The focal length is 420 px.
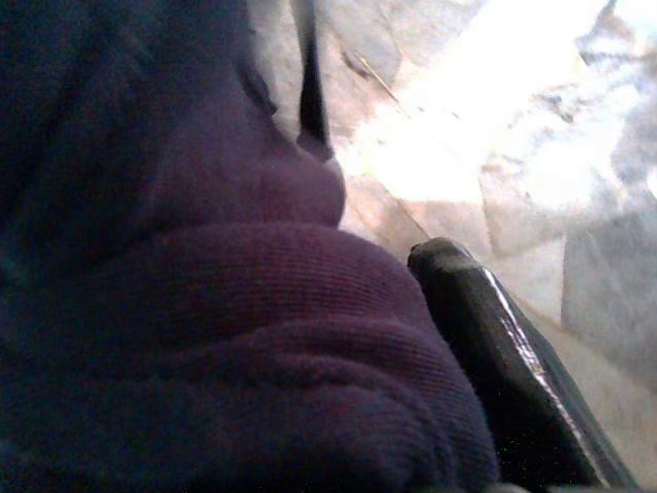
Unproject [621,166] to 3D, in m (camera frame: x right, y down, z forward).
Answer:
(0.593, -0.161, 0.845)

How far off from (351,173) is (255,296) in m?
0.762

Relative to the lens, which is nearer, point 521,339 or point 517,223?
point 521,339

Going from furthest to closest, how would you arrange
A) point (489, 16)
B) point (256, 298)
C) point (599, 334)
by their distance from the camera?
point (489, 16) → point (599, 334) → point (256, 298)

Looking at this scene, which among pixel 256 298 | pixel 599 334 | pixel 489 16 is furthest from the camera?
pixel 489 16

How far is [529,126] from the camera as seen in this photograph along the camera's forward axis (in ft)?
2.822

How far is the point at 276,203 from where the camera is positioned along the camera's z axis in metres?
0.070

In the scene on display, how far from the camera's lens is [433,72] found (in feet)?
2.901

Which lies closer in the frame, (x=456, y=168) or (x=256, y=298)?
(x=256, y=298)

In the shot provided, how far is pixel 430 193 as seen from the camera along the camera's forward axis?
0.800 meters

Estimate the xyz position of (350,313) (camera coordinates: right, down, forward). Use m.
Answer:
(0.003, 0.009, 0.059)

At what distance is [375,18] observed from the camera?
3.013 feet

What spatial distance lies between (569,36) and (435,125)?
41.6cm

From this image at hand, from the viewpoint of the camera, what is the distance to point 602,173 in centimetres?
83.9

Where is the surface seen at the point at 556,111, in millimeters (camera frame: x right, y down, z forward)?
(479, -285, 876)

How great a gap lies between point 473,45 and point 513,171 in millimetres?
308

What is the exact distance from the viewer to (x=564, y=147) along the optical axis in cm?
85.0

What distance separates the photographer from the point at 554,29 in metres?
0.947

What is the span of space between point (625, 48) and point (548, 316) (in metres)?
0.664

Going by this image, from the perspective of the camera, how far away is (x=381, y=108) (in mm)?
849

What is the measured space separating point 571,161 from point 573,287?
26.1 cm

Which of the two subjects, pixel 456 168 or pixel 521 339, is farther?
pixel 456 168

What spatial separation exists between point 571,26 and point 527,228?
0.529 metres
